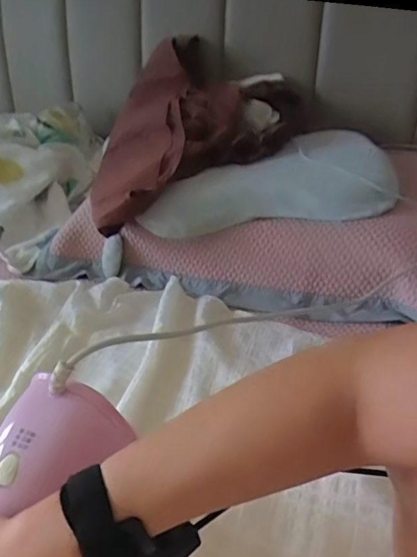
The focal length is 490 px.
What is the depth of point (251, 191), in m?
0.647
